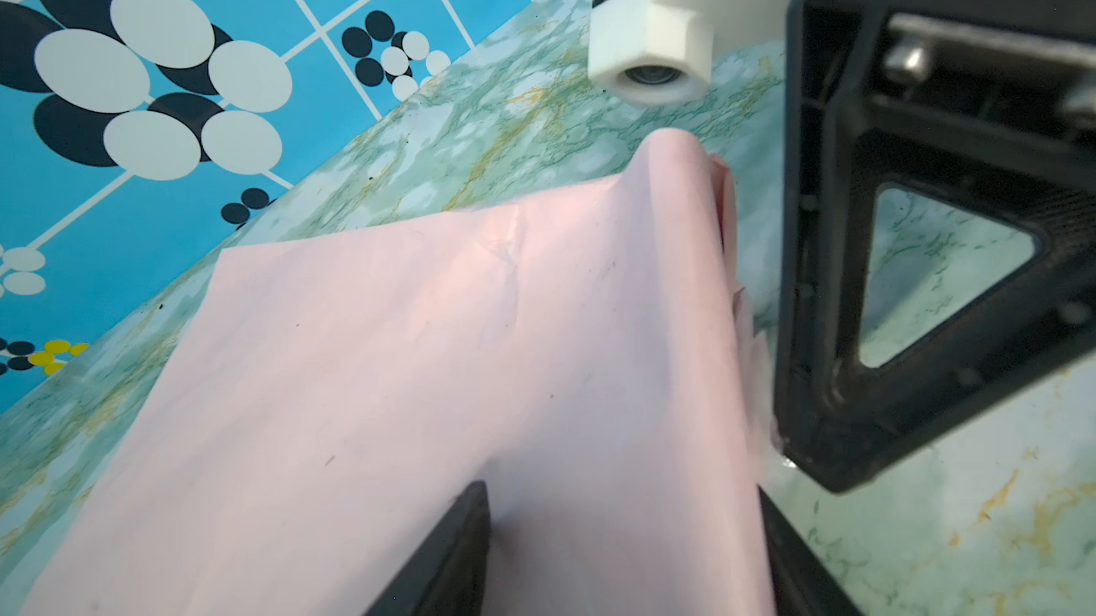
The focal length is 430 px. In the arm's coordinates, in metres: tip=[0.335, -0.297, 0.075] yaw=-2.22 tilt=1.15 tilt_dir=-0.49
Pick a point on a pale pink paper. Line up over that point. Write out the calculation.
Pale pink paper: at (510, 345)
Spot straight below the gripper: (607, 507)
Offset right in the picture ≈ -0.026 m
Offset up in the picture ≈ 0.037 m
Picture right, in the arm's axes = (cos(yaw), sin(yaw)) = (cos(-2.22), sin(-2.22)) = (-0.605, -0.797)
Picture up, in the arm's axes = (-sin(yaw), cos(yaw)) = (0.797, -0.605)
Move = offset right × picture right + offset up × picture up = -0.026 × (-0.605, -0.797) + 0.037 × (0.797, -0.605) = (0.045, -0.002) m
New position = tip + move = (0.335, -0.297) + (0.045, -0.002) = (0.380, -0.299) m
Length of the move = √(0.045² + (-0.002)²) = 0.045 m
Lined up before moving (within 0.02 m)? 0.045 ≥ 0.02, so no
